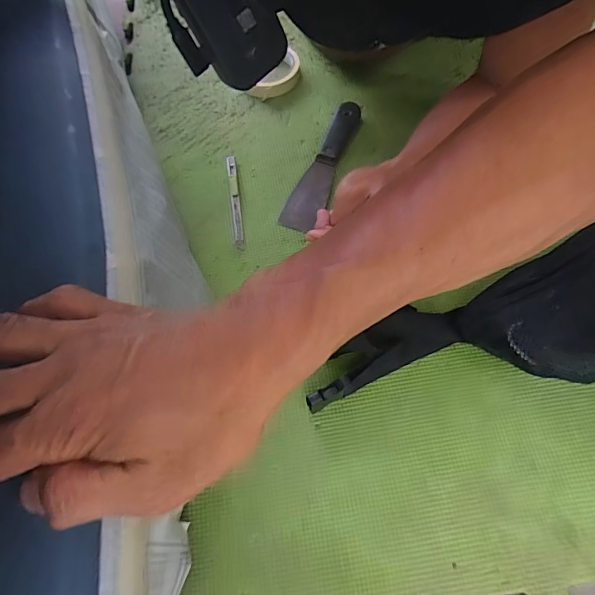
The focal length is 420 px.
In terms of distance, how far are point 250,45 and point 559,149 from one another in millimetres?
189

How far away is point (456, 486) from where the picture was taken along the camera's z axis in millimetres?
368

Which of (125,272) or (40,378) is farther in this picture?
(125,272)

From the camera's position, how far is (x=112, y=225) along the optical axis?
282 mm

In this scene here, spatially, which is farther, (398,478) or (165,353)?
(398,478)

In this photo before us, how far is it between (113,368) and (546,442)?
0.38 m

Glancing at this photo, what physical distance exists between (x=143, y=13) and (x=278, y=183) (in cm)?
45.8

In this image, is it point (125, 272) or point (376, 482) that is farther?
point (376, 482)

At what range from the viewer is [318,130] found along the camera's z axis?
0.56 metres

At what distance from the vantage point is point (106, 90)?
0.38 m

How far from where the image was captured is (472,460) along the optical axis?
0.38 metres

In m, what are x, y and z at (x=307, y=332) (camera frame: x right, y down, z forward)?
(0.004, 0.015, 0.183)

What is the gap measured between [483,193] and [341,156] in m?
0.36

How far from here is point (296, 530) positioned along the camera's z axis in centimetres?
35.6

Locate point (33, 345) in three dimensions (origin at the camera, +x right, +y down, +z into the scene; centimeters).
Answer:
(-12.1, 2.2, 19.1)

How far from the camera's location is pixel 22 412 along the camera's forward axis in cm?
17.8

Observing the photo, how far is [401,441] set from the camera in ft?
1.25

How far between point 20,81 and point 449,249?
348mm

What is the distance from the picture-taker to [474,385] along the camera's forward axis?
0.40 metres

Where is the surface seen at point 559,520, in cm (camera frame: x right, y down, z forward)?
(22.0, 18.7, 35.2)

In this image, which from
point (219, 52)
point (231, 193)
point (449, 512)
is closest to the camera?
point (219, 52)

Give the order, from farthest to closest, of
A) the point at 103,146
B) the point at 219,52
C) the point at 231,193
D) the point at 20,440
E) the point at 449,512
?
the point at 231,193, the point at 449,512, the point at 103,146, the point at 219,52, the point at 20,440

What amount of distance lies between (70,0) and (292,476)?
49.9cm
